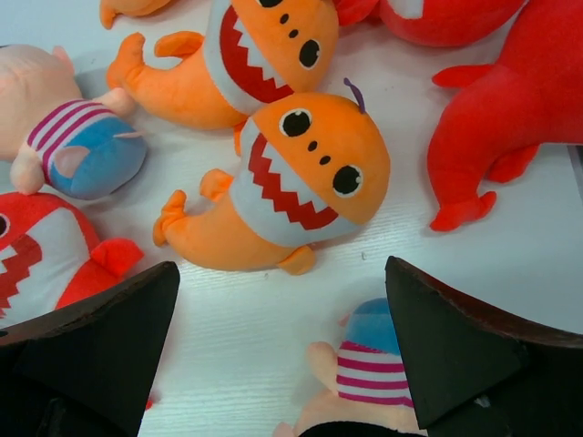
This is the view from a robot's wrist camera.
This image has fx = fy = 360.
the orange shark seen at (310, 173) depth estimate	24.9 centimetres
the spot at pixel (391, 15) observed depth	30.1 centimetres
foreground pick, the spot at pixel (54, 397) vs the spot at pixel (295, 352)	The spot at pixel (54, 397)
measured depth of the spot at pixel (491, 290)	31.2 centimetres
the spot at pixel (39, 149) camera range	30.3 centimetres
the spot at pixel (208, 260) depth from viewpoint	30.9 centimetres
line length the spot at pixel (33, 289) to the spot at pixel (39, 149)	11.9 centimetres
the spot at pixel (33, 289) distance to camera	27.1 centimetres
